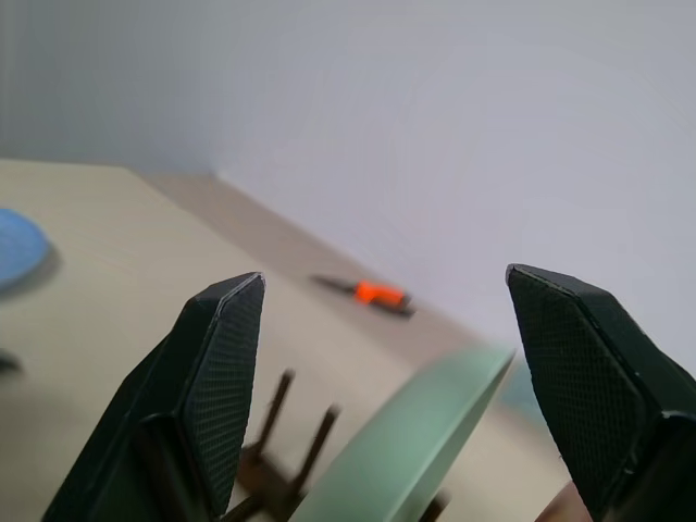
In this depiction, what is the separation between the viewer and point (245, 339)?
8.6 centimetres

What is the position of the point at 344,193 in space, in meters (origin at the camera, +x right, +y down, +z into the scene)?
(0.002, -0.115, 0.744)

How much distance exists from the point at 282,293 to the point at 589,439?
0.519 metres

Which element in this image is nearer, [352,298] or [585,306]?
[585,306]

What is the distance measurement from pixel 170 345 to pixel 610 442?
69 millimetres

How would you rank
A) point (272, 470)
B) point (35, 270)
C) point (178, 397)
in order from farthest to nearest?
point (35, 270)
point (272, 470)
point (178, 397)

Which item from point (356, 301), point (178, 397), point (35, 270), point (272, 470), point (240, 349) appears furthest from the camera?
point (356, 301)

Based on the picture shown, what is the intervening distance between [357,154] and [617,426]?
27.05 inches

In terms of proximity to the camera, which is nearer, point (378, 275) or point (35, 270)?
point (35, 270)

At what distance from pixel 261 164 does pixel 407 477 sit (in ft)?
2.526

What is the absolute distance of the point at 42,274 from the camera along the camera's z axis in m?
0.412

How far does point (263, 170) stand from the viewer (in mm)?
823

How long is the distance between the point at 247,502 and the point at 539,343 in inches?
10.28

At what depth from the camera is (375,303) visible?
648 mm

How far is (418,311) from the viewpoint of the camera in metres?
0.693

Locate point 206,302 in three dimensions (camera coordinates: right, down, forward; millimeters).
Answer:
(-24, 8, 76)

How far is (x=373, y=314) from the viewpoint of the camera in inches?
24.50

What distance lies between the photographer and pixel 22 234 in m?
0.424

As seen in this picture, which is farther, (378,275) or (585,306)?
(378,275)

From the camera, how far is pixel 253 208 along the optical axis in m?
0.847

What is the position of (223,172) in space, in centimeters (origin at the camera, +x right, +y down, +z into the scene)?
(-24.4, -17.9, 87.5)

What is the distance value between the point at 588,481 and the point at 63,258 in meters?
0.507

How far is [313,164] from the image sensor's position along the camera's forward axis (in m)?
0.765
